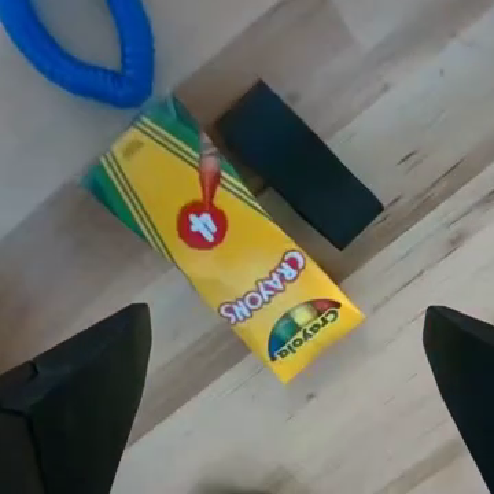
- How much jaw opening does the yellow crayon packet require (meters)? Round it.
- about 0.03 m
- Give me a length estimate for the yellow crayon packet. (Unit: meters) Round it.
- about 0.09 m
